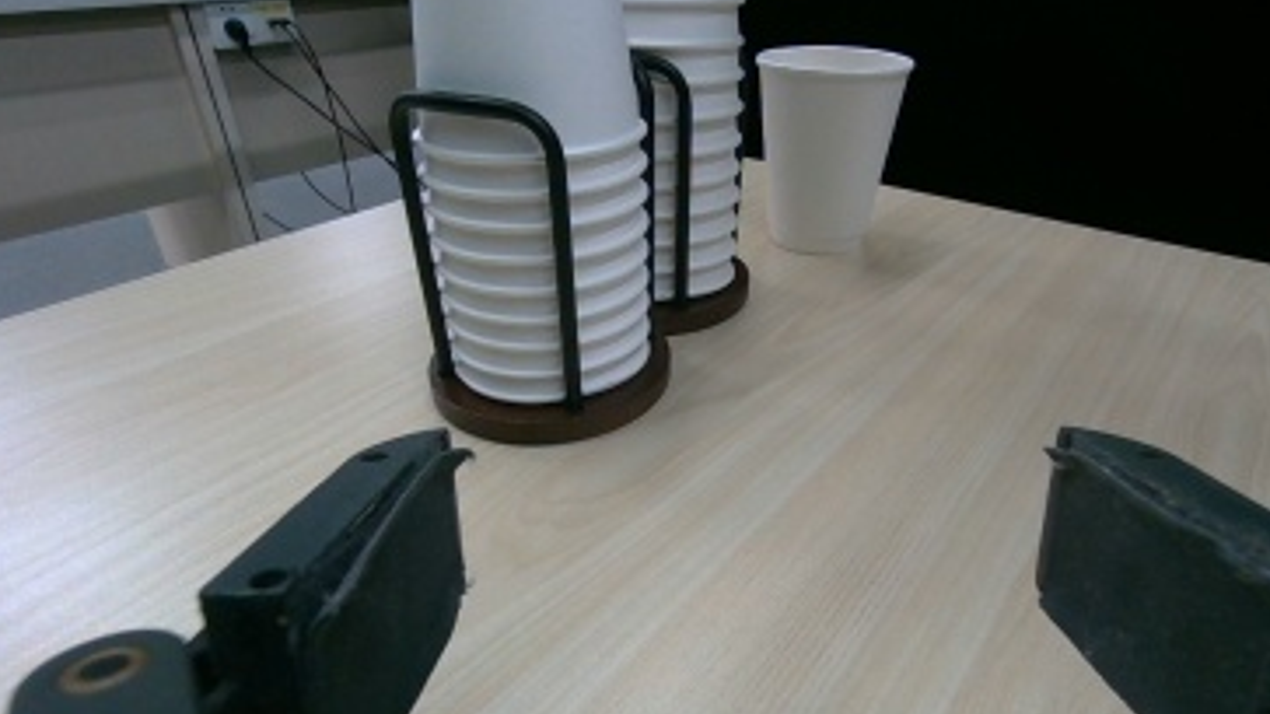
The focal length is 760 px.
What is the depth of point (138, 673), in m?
0.059
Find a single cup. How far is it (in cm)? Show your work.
Position in the image: (834, 141)
Edge pixels: (834, 47), (834, 250)
Apparent size = 250 - 47 = 203 px
Actual size: about 12.1 cm
Distance = focal length * actual size / apparent size = 760 * 12.1 / 203 = 45.3 cm
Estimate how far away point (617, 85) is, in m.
0.257
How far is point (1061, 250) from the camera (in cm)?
47.4
